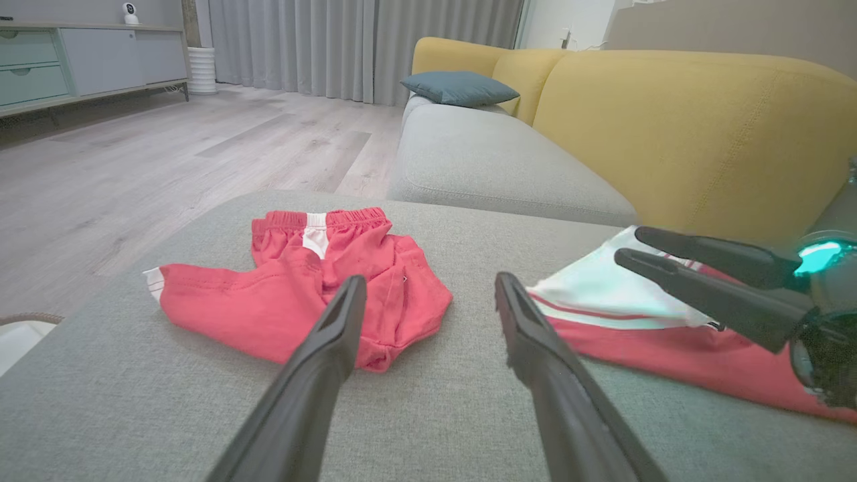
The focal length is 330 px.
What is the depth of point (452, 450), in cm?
19.0
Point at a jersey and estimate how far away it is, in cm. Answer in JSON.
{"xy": [669, 355], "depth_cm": 24.9}
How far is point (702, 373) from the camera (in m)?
0.24
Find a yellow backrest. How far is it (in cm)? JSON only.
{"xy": [669, 120], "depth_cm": 70.8}
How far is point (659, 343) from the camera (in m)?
0.26
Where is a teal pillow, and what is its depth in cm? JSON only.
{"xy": [459, 87], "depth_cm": 160.5}
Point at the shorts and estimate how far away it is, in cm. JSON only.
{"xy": [294, 302], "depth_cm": 21.9}
